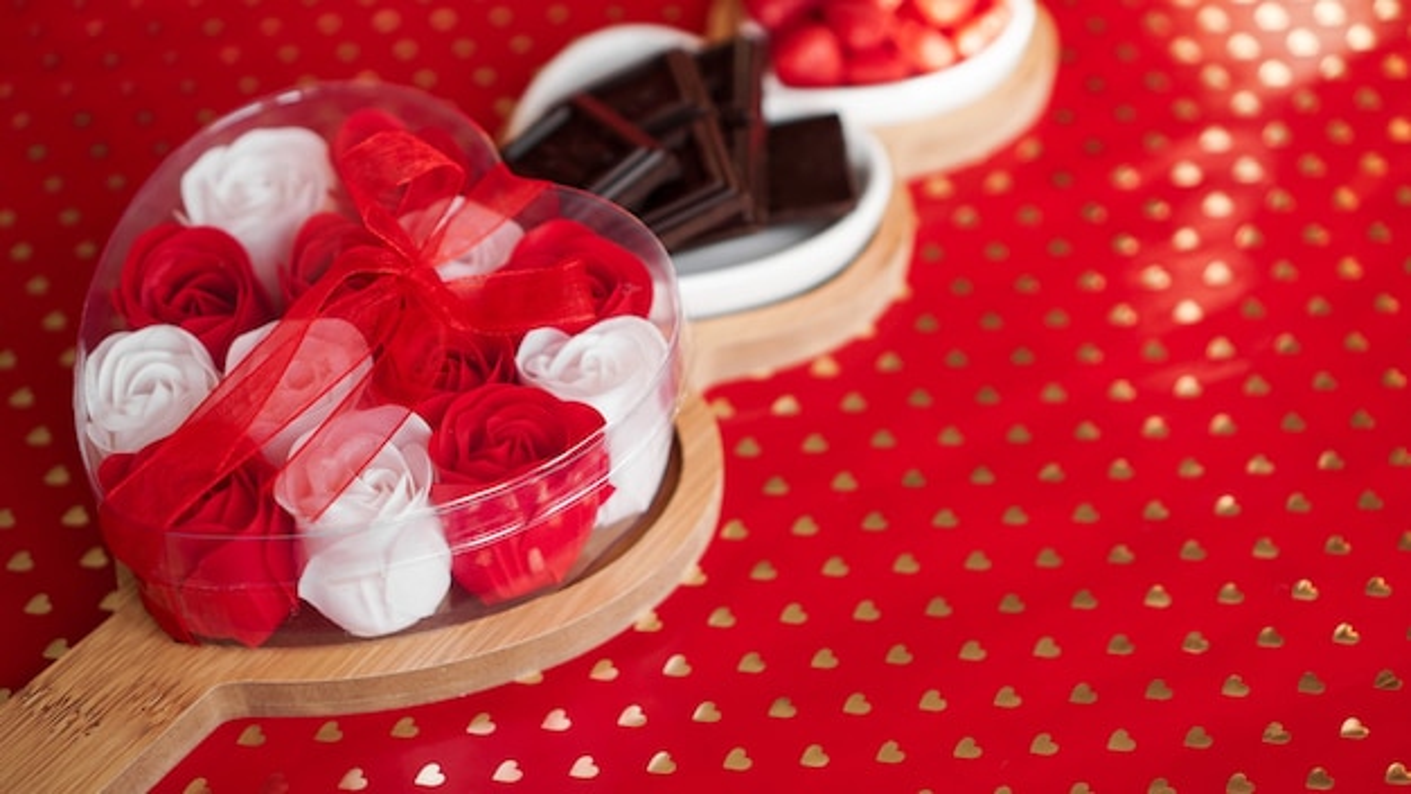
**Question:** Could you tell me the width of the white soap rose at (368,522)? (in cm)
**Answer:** 3.9 centimetres.

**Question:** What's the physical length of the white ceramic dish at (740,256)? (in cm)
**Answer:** 11.9 centimetres.

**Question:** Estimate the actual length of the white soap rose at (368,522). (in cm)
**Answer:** 6.5 centimetres.

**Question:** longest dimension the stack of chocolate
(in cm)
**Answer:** 11.6 centimetres.

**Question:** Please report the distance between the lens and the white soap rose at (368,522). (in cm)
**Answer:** 74.6 centimetres.

